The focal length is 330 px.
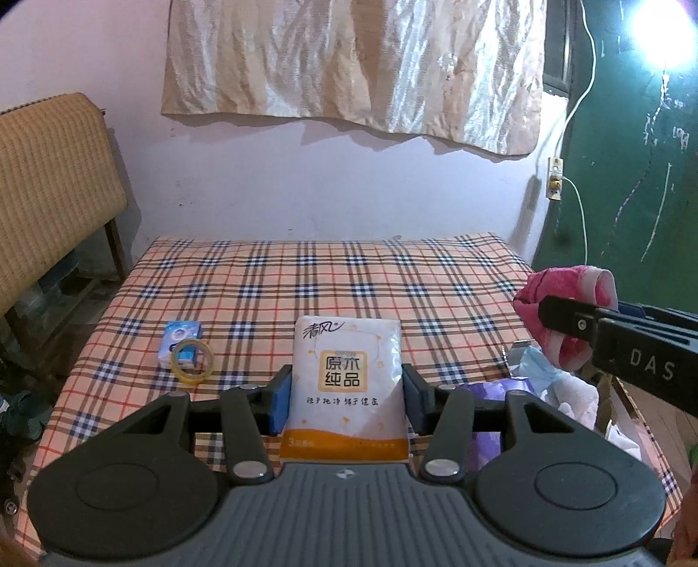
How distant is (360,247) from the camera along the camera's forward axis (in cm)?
67.4

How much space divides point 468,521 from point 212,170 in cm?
111.6

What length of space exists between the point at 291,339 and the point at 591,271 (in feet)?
1.263

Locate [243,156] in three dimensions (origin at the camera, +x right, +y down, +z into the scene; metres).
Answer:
(-0.337, -0.456, 0.933)

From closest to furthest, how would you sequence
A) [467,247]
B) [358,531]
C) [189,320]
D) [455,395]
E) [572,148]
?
[358,531], [455,395], [189,320], [467,247], [572,148]

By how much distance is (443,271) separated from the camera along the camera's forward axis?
2.043ft

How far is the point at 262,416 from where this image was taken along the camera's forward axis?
0.099 metres

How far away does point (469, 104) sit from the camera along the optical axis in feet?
2.807

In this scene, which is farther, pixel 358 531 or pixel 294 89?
pixel 294 89

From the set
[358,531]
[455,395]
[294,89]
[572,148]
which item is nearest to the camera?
[358,531]

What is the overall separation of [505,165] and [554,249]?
1.218 ft

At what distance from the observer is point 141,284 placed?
1.707ft

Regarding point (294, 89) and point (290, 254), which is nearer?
point (290, 254)

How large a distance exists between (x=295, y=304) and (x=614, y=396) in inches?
20.52

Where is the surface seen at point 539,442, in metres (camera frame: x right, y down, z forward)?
(0.045, 0.034, 0.063)

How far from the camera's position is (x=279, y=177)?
3.231 ft

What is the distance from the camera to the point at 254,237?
3.602ft

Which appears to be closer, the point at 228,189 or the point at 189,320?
the point at 189,320

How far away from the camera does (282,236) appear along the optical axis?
3.636 ft

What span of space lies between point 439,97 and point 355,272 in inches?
27.29

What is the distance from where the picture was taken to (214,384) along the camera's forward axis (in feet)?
1.235

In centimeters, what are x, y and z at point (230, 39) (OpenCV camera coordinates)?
(-33.4, -73.8, 65.7)

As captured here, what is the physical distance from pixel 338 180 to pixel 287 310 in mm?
652
